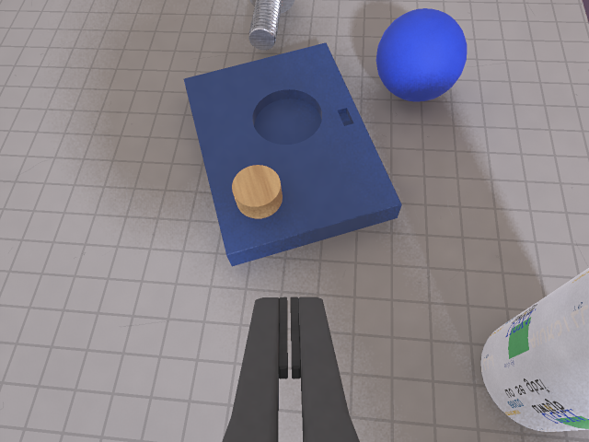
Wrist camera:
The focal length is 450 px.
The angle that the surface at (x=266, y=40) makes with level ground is 90°.
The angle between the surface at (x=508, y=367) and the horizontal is 90°.
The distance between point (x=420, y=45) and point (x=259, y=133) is 112 mm.
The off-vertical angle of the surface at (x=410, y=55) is 40°.
